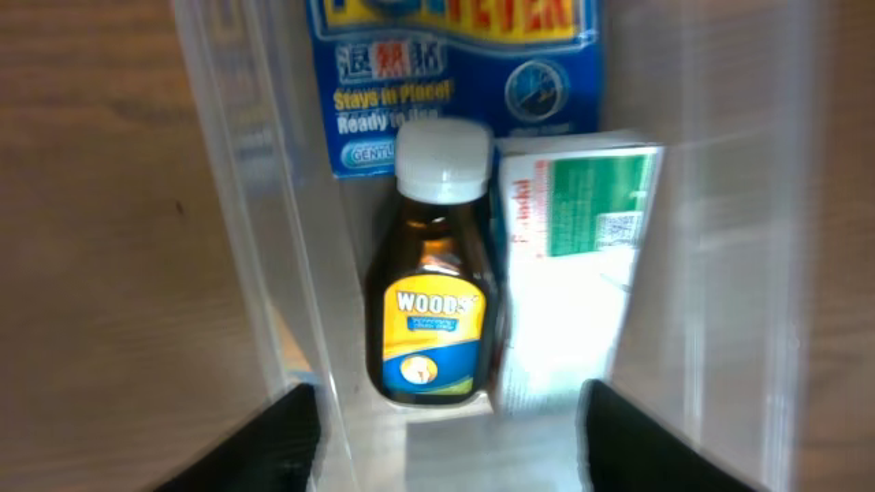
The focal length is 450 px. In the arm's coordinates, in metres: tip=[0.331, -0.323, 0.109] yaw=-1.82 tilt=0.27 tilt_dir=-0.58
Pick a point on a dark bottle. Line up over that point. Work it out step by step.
Dark bottle: pixel (429, 284)
Going straight down, the gripper lands at: (423, 306)
Offset right in the image ≈ 0.002 m
Offset up in the image ≈ 0.008 m
Image right, in the arm's axes = (cos(yaw), sin(yaw)) = (cos(-1.82), sin(-1.82)) = (-0.247, -0.969)
Image up, in the arm's axes = (-sin(yaw), cos(yaw)) = (0.969, -0.247)
Move = offset right × image right + offset up × image up = 0.002 × (-0.247, -0.969) + 0.008 × (0.969, -0.247) = (0.007, -0.004) m
New position = tip + move = (0.331, -0.323) + (0.007, -0.004) = (0.338, -0.327) m
Length of the move = √(0.007² + (-0.004)²) = 0.008 m
Lined up before the move (within 0.02 m)? 0.008 < 0.02, so yes
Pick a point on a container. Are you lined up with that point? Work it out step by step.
Container: pixel (712, 60)
Going straight down, the gripper lands at: (423, 306)
Offset right in the image ≈ 0.131 m
Offset up in the image ≈ 0.095 m
Image right, in the arm's axes = (cos(yaw), sin(yaw)) = (cos(-1.82), sin(-1.82)) = (-0.247, -0.969)
Image up, in the arm's axes = (-sin(yaw), cos(yaw)) = (0.969, -0.247)
Move = offset right × image right + offset up × image up = 0.131 × (-0.247, -0.969) + 0.095 × (0.969, -0.247) = (0.060, -0.150) m
New position = tip + move = (0.331, -0.323) + (0.060, -0.150) = (0.391, -0.473) m
Length of the move = √(0.060² + (-0.150)²) = 0.162 m
Lined up (within 0.02 m)? 0.162 ≥ 0.02, so no
